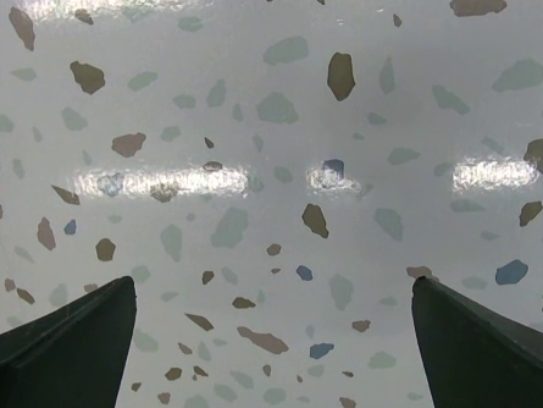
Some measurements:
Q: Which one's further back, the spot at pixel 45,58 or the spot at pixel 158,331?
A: the spot at pixel 158,331
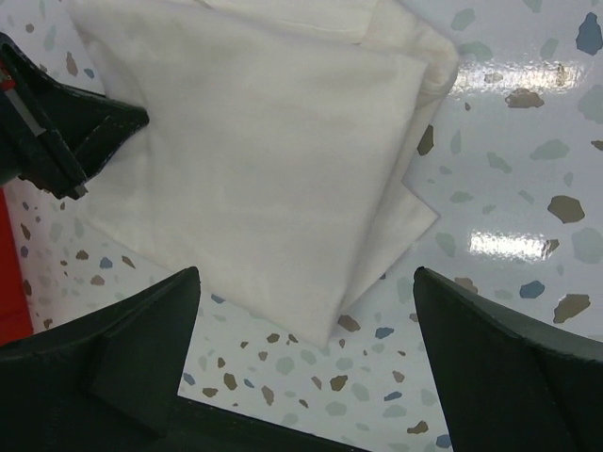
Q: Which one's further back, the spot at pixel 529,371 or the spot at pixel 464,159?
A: the spot at pixel 464,159
